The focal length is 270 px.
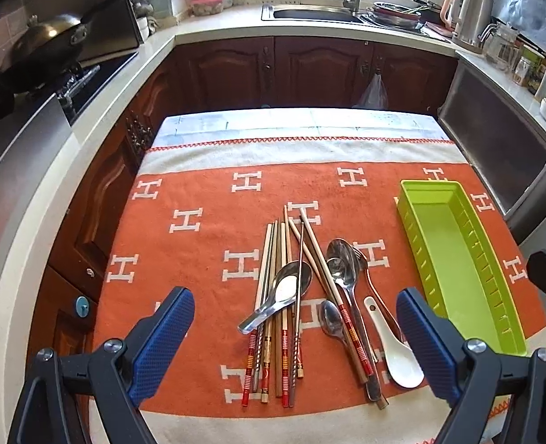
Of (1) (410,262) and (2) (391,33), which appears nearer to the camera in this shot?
(1) (410,262)

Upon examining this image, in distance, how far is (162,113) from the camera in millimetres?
772

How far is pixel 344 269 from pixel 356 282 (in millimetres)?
23

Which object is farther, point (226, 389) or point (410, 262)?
point (410, 262)

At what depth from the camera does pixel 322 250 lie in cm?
36.4

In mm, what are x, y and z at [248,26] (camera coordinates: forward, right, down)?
(745, -95, -647)

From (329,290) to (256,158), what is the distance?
269 mm

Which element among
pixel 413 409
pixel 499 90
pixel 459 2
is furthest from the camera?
pixel 459 2

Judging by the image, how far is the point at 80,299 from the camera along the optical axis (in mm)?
372

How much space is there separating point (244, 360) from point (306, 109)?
1.711ft

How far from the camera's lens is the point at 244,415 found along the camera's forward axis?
0.240m

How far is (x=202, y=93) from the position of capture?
0.940 m

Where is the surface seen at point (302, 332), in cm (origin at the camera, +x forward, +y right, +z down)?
(29.9, 3.3, 12.8)

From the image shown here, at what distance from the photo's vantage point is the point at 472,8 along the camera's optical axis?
645 millimetres

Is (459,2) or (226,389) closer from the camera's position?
(226,389)

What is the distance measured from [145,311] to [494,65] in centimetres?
131.8

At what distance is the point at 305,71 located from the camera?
2.932 ft

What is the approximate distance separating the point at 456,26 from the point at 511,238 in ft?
3.433

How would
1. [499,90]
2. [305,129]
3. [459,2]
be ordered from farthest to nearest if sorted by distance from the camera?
[459,2], [499,90], [305,129]

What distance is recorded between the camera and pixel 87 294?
1.317ft

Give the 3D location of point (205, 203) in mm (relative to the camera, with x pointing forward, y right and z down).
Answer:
(417, -105, -28)

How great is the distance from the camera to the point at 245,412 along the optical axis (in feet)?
0.795

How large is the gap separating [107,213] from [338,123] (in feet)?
1.725
